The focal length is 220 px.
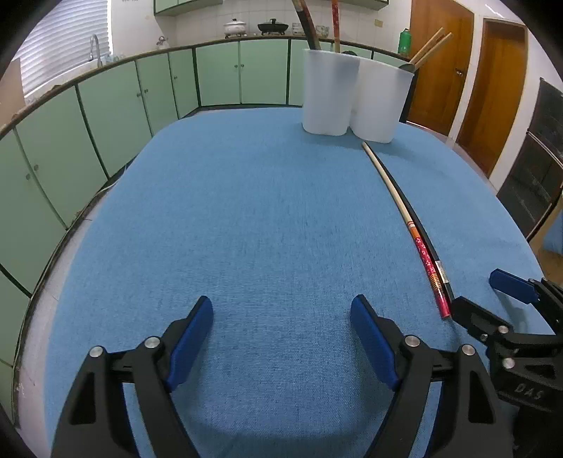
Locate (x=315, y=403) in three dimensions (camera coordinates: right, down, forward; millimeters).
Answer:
(17, 84, 86)

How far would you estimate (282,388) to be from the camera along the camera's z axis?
91 millimetres

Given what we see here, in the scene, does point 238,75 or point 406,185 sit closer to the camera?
point 406,185

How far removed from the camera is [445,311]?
11.2 cm

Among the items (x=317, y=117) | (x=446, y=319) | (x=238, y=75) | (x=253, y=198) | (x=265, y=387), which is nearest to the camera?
(x=265, y=387)

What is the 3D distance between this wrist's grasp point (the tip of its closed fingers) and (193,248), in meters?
0.070

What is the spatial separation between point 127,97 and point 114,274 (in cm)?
148.0

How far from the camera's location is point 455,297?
122 mm

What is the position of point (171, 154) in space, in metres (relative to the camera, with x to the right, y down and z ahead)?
(-0.142, -0.110, 0.238)

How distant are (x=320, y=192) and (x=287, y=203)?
3.4cm

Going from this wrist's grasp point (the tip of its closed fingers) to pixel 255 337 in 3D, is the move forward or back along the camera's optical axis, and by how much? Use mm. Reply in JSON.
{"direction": "back", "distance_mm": 21}

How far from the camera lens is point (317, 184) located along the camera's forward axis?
7.74 inches

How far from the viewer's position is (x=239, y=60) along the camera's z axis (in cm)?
145.6

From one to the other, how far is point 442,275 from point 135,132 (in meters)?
1.652

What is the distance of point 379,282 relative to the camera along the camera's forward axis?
133 mm

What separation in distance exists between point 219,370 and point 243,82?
2.222 metres

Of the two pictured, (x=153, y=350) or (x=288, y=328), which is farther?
(x=288, y=328)

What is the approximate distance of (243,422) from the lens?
0.078 m

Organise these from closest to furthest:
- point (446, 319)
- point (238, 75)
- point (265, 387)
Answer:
point (265, 387), point (446, 319), point (238, 75)

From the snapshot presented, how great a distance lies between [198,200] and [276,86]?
2.022m

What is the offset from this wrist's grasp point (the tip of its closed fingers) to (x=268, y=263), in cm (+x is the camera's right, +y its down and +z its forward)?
(-0.8, -1.9, 1.0)

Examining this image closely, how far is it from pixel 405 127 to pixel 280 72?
1.753 m

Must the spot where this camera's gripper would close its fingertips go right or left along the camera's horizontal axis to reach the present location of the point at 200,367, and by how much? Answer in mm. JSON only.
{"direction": "left", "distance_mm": 43}

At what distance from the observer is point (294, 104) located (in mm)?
1773

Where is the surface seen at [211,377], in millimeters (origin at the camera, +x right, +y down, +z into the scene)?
(-37, 73, 93)

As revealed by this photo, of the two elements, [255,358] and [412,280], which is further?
[412,280]

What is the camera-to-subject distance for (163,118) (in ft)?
4.359
